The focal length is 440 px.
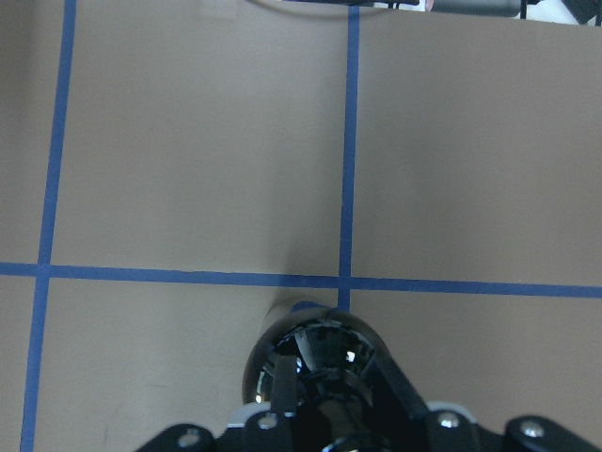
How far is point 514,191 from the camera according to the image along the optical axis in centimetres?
37.7

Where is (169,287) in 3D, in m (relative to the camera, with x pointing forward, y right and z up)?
(0.351, -0.109, -0.050)

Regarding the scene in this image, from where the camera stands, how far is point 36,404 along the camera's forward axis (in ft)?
1.10

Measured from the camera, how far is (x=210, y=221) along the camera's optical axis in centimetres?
35.8

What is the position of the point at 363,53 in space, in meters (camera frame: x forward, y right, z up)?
(0.380, 0.051, 0.150)

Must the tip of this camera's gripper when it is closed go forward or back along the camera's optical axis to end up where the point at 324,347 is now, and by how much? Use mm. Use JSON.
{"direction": "forward", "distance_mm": 31}

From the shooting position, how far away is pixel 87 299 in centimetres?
34.6

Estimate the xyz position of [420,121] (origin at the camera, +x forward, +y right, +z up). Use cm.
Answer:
(37.8, 10.0, 9.0)

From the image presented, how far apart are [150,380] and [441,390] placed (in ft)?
0.77

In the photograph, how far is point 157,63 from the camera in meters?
0.37

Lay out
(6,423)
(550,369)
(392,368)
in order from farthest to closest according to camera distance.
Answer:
1. (550,369)
2. (6,423)
3. (392,368)

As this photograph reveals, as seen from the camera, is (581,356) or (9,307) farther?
(581,356)

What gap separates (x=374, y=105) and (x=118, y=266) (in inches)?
9.90

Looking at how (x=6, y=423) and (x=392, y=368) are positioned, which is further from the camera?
(x=6, y=423)

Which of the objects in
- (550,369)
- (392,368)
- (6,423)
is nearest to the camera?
(392,368)

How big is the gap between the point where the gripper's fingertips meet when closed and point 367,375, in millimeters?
21

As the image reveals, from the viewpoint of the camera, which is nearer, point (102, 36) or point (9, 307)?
point (9, 307)

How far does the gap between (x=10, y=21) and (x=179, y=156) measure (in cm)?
18.2

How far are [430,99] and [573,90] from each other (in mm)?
132

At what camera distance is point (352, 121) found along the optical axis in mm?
374

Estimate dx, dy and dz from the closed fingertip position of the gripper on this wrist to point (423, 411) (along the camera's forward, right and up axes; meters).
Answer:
(-0.043, 0.020, 0.008)

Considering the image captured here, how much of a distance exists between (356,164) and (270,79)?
0.10 meters

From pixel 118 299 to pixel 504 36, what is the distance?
0.40 meters

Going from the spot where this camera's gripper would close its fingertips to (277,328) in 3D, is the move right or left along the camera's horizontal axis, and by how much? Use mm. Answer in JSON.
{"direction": "left", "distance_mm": 24}

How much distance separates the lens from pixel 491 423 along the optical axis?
0.36 metres

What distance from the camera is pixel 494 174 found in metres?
0.38

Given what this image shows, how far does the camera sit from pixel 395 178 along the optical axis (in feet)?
1.22
